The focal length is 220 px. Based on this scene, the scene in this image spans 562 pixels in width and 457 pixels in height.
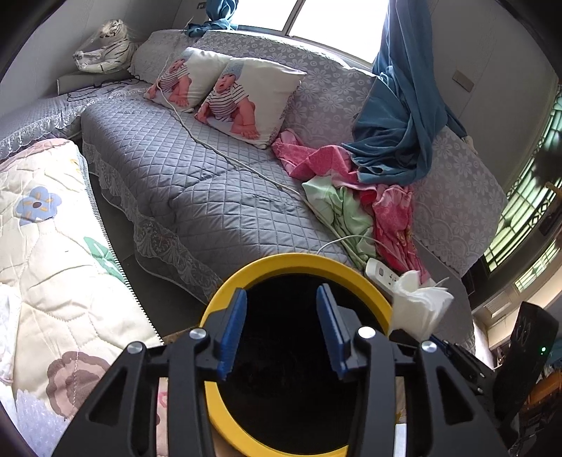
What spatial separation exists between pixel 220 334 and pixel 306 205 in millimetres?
510

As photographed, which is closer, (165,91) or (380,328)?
(380,328)

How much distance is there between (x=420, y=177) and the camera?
1.917ft

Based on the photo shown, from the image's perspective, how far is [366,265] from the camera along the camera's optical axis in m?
0.456

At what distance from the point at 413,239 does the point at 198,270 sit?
2.526 ft

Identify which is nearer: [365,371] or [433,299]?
[365,371]

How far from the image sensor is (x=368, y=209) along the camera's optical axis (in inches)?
20.29

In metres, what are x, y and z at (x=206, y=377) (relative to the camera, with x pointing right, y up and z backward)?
(-0.029, -0.053, -0.068)

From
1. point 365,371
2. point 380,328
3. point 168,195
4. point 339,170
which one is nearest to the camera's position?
point 365,371

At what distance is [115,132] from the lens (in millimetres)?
496

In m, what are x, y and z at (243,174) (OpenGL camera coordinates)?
(-0.102, 0.177, -0.564)

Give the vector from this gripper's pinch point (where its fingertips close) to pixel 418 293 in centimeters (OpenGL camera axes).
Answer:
(11.8, -1.1, -2.3)

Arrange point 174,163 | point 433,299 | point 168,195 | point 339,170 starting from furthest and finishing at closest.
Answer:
point 339,170 → point 174,163 → point 168,195 → point 433,299

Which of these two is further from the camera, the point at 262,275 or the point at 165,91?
the point at 165,91

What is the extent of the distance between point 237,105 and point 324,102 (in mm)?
346

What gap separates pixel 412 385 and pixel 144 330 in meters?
0.228

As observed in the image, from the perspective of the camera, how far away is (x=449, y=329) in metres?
0.443

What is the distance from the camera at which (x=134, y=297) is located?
0.677 ft

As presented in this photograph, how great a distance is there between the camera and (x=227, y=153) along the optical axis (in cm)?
62.3

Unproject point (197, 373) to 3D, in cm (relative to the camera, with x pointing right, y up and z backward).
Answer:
(-2.9, -4.7, -6.1)

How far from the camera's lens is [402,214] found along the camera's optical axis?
52.5 centimetres

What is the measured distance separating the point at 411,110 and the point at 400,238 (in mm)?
470

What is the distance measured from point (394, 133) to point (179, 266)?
2.463ft

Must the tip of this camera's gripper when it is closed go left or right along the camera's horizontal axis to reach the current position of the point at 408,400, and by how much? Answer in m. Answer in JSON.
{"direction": "right", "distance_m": 0.053}

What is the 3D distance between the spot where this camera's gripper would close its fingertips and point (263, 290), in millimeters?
138

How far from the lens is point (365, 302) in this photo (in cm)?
28.7

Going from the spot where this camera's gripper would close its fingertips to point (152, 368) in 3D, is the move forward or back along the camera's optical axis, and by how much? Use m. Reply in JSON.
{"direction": "back", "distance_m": 0.065}
